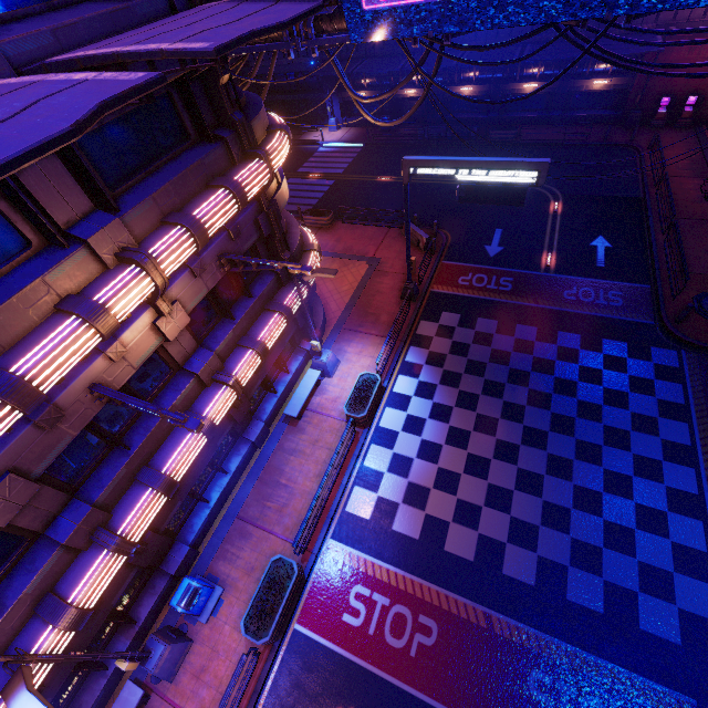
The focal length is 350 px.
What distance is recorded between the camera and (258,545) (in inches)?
496

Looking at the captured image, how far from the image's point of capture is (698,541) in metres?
11.0

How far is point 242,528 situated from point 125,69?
13.2m

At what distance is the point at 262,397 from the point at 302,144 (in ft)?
103

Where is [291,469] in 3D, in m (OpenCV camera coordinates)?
(-2.51, 4.64, 14.22)

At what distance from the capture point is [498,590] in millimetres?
10945

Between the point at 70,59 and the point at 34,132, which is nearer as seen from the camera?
the point at 34,132

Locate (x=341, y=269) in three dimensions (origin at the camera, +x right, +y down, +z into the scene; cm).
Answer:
(-79, -526, 2198)

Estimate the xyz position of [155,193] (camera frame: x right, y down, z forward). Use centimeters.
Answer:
(-478, -387, 852)

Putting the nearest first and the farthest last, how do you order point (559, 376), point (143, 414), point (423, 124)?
point (143, 414) → point (559, 376) → point (423, 124)

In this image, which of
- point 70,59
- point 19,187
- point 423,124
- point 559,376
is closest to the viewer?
point 70,59

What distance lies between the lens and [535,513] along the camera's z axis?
12.1m

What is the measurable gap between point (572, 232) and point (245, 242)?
64.1 ft

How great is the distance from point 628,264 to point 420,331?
38.7 feet

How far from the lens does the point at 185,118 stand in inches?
370

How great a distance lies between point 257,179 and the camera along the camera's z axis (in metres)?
10.4

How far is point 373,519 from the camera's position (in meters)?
12.8

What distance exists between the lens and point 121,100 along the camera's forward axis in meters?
3.55

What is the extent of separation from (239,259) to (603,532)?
14.3 metres

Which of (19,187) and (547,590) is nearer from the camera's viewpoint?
(19,187)

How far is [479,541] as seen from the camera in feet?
38.9

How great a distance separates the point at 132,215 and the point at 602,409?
668 inches

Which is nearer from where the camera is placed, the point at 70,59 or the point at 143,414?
the point at 70,59
